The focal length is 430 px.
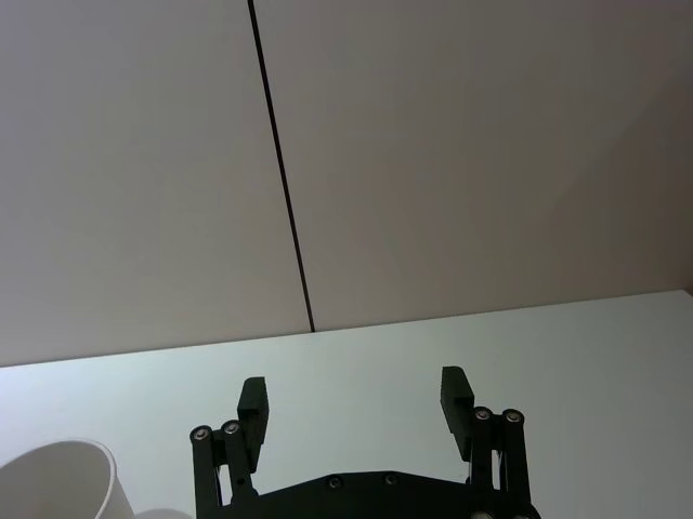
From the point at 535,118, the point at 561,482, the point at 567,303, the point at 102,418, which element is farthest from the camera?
the point at 567,303

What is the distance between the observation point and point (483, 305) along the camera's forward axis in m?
0.47

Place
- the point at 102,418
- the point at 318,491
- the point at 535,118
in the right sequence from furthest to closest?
the point at 102,418, the point at 535,118, the point at 318,491

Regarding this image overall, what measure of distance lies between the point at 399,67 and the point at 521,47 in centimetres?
9.5

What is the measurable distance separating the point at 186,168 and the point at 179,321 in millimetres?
178

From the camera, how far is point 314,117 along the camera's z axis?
0.35 m

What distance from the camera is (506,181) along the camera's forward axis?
0.39 m

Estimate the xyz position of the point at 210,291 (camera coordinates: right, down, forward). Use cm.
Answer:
(-13.9, 3.3, 44.1)

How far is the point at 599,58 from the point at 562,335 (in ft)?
0.85

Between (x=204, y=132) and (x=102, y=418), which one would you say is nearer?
(x=204, y=132)

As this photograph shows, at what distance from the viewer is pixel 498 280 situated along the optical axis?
1.469 ft

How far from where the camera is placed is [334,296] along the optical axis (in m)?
0.45

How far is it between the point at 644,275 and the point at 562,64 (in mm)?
256

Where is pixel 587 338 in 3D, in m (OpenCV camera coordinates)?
(0.245, 0.080, 0.428)

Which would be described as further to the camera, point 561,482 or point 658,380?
point 658,380

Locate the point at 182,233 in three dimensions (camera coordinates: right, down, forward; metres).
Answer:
(-0.154, -0.026, 0.403)

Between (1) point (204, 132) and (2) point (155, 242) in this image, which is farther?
(2) point (155, 242)

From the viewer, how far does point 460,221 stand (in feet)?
1.33

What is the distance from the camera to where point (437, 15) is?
0.31m

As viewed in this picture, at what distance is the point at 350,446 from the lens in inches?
14.07

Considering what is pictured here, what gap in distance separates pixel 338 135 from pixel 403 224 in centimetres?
10.5

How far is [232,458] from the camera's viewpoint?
0.14 metres

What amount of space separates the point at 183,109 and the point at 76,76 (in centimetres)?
8.1
